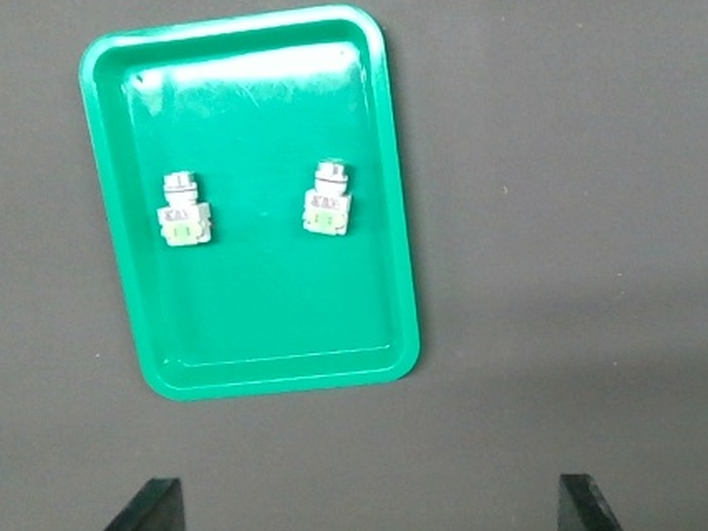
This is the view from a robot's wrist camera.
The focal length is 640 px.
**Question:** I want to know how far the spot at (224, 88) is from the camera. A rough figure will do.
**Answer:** Approx. 58 cm

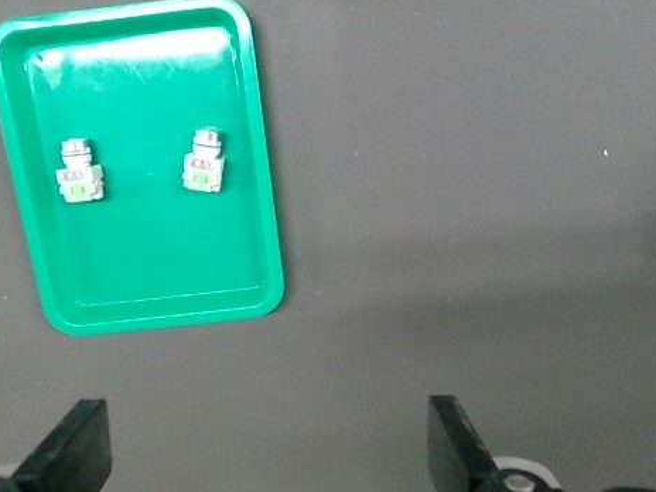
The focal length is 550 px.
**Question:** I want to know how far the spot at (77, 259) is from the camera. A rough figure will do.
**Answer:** Approx. 60 cm

